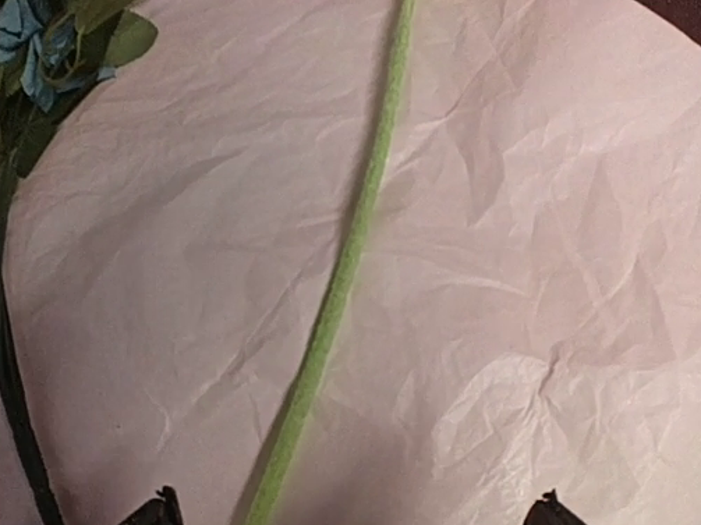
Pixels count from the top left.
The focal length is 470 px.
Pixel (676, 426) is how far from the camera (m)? Approximately 0.134 m.
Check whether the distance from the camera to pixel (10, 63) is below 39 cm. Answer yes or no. Yes.
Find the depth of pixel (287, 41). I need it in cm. Close to 23.1 cm.
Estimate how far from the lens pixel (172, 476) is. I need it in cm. It's about 14.0 cm away.
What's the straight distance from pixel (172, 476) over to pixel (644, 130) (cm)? 24.6 cm
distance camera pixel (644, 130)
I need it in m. Roughly 0.186 m from the viewpoint.
